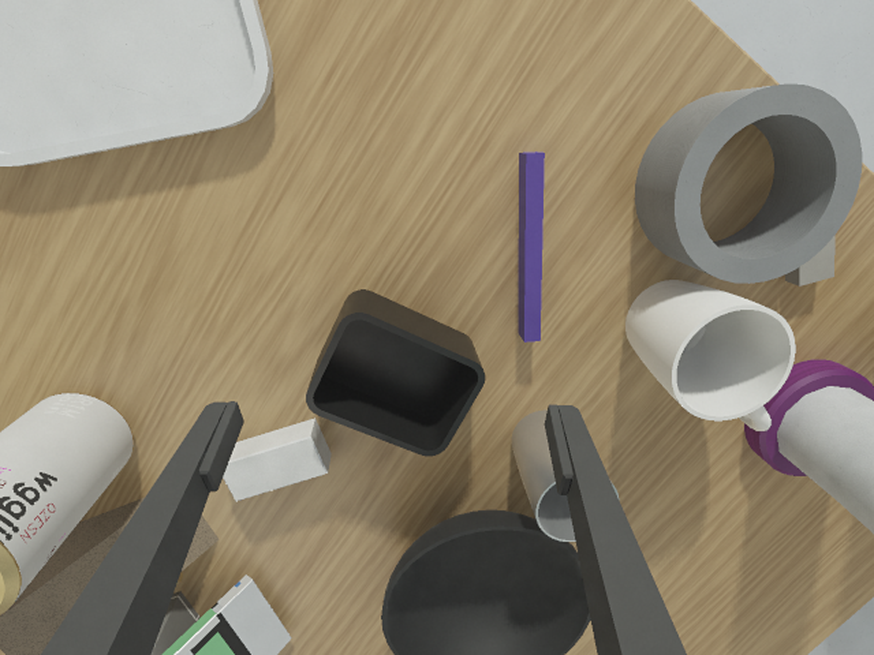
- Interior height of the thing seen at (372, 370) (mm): 41 millimeters
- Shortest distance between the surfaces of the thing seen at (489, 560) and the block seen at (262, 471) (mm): 78 millimeters
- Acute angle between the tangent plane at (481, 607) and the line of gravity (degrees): 58°
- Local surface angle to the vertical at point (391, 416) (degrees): 0°
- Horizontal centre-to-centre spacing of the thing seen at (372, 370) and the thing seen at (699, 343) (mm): 188 millimeters
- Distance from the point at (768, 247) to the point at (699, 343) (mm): 79 millimeters
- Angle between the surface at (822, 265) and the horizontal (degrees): 0°
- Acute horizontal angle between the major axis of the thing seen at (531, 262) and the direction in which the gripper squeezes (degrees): 87°
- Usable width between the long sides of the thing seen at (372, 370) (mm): 62 millimeters
